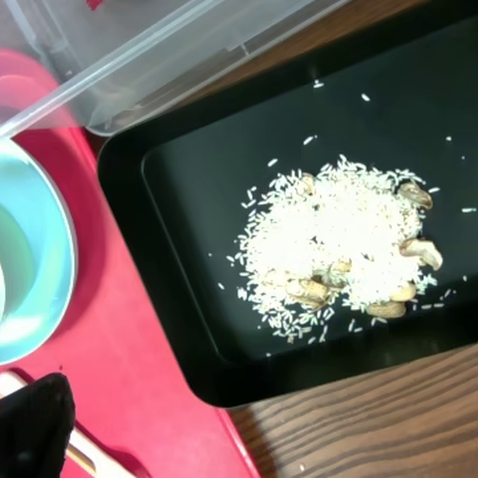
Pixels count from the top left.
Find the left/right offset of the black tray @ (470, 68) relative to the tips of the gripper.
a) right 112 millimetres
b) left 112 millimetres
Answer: a
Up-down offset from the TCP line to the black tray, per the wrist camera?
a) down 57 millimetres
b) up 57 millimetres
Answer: b
